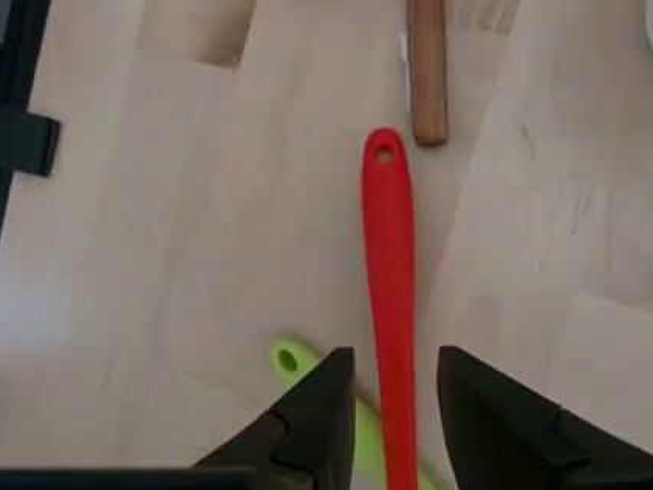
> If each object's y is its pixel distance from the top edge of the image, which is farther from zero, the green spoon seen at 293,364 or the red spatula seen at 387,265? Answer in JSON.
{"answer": "the green spoon"}
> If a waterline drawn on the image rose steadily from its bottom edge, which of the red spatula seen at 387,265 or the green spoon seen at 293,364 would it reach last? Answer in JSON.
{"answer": "the red spatula"}
